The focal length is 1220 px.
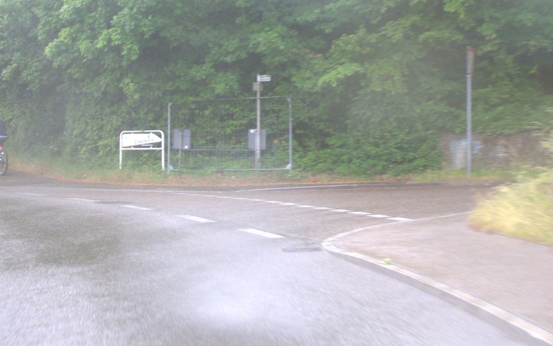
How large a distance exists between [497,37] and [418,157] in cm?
377

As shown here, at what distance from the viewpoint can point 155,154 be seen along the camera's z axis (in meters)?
32.3

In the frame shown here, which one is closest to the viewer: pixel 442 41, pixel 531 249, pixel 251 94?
pixel 531 249

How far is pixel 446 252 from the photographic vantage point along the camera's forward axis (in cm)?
1401

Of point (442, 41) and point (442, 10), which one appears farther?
point (442, 10)

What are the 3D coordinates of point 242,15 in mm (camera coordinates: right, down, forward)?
(-881, -4076, 31757)

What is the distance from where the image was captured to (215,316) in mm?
10080

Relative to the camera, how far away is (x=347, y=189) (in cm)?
2720

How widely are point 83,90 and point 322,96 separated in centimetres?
840

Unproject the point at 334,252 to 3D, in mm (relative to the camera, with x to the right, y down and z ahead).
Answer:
(720, 967, 15074)

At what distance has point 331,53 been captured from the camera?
29.9 metres

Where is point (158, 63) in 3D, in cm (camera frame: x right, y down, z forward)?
(-306, -280, 3152)

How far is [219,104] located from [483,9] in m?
7.23

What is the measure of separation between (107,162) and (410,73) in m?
9.44

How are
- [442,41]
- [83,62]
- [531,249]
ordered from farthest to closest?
[83,62]
[442,41]
[531,249]

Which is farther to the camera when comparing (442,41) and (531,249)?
(442,41)

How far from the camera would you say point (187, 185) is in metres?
29.6

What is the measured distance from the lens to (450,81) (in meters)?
29.4

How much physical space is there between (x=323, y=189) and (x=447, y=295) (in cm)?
1655

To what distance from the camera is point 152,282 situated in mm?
12218

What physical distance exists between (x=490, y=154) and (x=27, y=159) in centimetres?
1543

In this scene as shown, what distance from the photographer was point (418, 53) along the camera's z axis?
29160 mm

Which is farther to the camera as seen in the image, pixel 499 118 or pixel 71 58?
pixel 71 58
